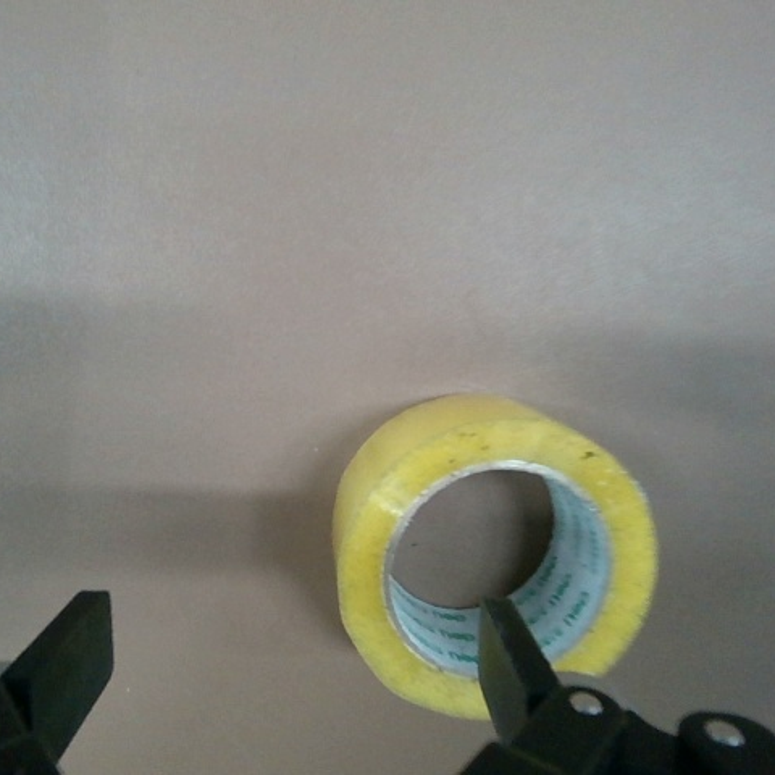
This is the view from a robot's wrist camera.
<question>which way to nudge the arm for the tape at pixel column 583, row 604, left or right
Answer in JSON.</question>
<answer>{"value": "right"}</answer>
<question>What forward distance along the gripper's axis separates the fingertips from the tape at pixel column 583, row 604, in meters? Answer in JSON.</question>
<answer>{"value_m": 0.06}</answer>
